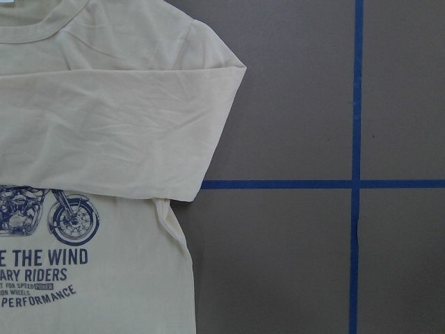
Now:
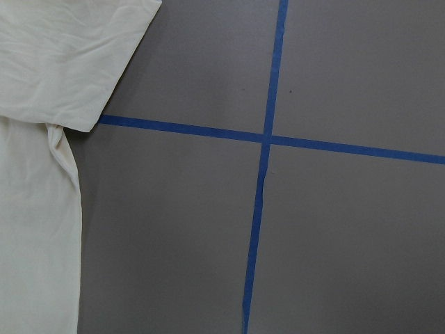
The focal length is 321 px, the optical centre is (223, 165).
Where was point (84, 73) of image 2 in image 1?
[185, 146]
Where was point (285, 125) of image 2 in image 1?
[371, 169]
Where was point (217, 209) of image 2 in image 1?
[317, 257]
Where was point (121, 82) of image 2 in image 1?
[216, 148]
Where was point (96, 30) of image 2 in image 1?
[191, 104]
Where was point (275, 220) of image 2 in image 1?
[371, 261]
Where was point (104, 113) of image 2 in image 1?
[204, 180]
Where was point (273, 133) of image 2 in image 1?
[361, 178]
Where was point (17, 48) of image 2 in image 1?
[119, 130]
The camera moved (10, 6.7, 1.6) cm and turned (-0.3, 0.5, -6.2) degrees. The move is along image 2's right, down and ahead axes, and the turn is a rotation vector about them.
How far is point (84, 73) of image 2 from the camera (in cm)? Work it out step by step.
Same point in image 1: (185, 146)
Lens distortion: small
Corrected for the turn = (185, 146) rotated by (0.3, -0.5, 6.2) degrees = (185, 140)
Shift in x = 185 − 84 = 101 px
Pixels from centre = 185 − 223 = -38 px
Depth = (focal length × move right − pixels from centre × move ahead) ÷ shift = (321 × 10 − (-38) × 1.6) ÷ 101 = (3210 − (-60.8)) ÷ 101 = 3270.8 ÷ 101 = 32.4 cm
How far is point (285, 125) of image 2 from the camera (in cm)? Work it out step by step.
Same point in image 1: (371, 169)
Lens distortion: small
Corrected for the turn = (371, 169) rotated by (0.3, -0.5, 6.2) degrees = (366, 183)
Shift in x = 366 − 285 = 81 px
Pixels from centre = 366 − 223 = 143 px
Depth = (focal length × move right − pixels from centre × move ahead) ÷ shift = (321 × 10 − 143 × 1.6) ÷ 81 = (3210 − 228.8) ÷ 81 = 2981.2 ÷ 81 = 36.8 cm
